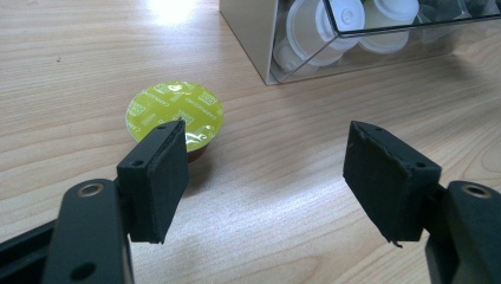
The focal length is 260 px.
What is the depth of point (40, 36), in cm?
21.5
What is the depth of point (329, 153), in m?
0.19
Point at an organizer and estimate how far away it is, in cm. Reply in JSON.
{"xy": [308, 38], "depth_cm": 17.3}
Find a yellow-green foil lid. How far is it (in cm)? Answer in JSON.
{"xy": [176, 99], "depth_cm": 14.9}
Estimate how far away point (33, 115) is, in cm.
17.0
